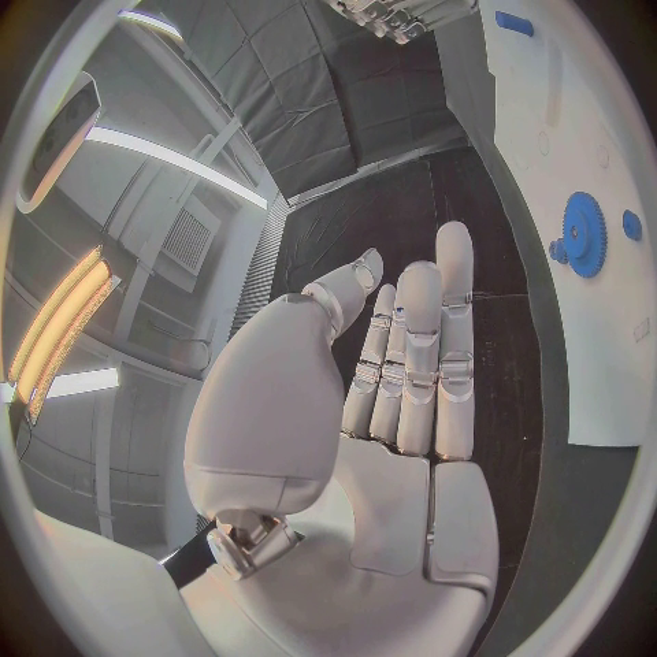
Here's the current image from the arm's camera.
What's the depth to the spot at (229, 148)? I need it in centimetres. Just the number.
184
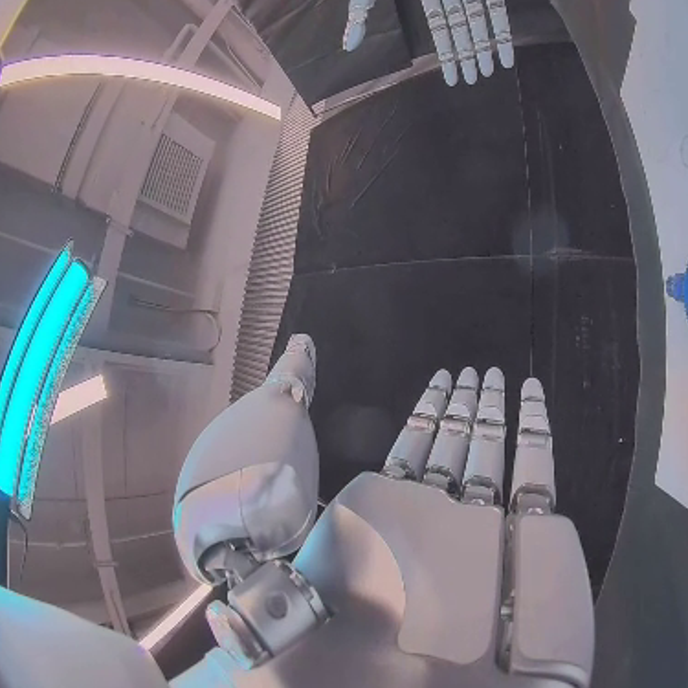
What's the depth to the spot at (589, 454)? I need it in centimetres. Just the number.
44
